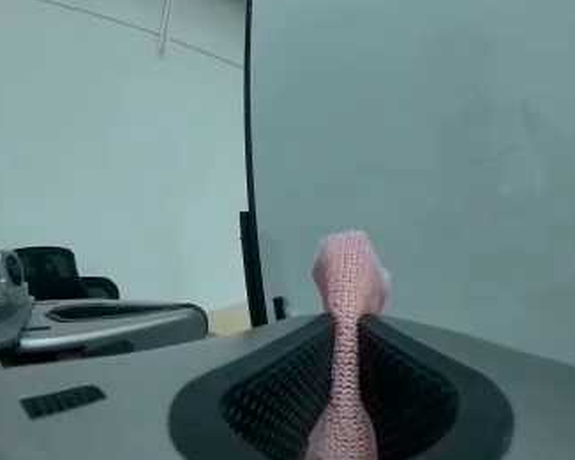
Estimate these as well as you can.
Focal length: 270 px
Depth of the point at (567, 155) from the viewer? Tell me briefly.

15.1 cm.

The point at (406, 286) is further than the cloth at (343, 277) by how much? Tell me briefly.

About 17.8 cm.

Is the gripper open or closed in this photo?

The gripper is closed on the knitted item between its fingers.

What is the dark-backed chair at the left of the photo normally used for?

It is normally used for sitting on.

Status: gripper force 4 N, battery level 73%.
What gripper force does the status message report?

The status message reports a gripper force of 4 N.

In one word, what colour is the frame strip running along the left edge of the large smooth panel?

Black

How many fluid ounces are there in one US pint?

There are 16 US fluid ounces in one US pint.

